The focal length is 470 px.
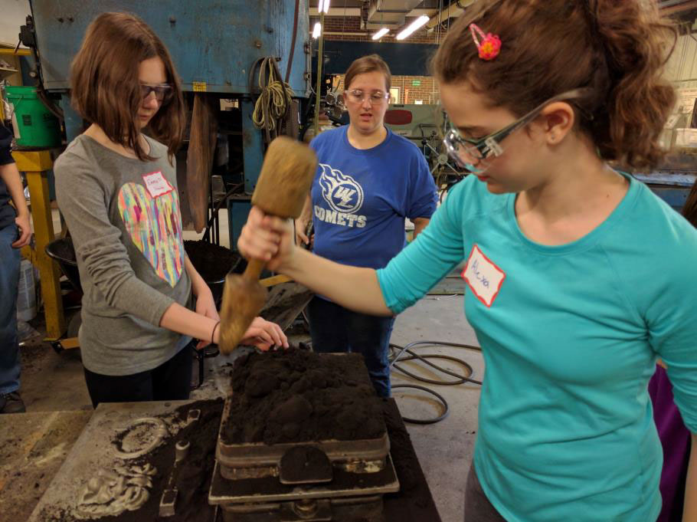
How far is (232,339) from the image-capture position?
2.95ft

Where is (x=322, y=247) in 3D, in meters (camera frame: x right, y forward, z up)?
(-0.11, 2.06, 0.06)

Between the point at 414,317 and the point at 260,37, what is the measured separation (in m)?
2.27

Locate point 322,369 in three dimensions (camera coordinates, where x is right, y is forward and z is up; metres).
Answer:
(-0.06, 1.09, -0.25)

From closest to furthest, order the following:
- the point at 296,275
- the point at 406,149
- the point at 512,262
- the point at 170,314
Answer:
1. the point at 512,262
2. the point at 296,275
3. the point at 170,314
4. the point at 406,149

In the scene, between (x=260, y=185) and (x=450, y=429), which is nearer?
(x=260, y=185)

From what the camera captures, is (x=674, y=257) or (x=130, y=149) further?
(x=130, y=149)

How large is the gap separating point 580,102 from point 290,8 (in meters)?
2.56

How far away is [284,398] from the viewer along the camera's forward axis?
96 cm

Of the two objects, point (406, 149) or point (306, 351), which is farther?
point (406, 149)

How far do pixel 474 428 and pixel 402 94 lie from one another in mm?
11438

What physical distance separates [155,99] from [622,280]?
1197 millimetres

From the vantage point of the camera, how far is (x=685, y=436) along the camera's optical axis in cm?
99

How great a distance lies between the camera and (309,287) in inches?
41.8

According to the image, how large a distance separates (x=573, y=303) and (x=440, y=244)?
326mm

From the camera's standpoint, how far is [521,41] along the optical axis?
0.66 meters

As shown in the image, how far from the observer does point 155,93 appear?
1.28 m

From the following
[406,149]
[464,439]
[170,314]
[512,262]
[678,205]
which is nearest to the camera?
[512,262]

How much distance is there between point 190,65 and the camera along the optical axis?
262cm

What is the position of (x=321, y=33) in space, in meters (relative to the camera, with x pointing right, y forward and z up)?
(-0.13, 2.21, 1.06)

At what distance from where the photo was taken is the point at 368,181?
1957 mm

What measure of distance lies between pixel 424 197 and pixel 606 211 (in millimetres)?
1346

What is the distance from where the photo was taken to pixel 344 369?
1149 mm
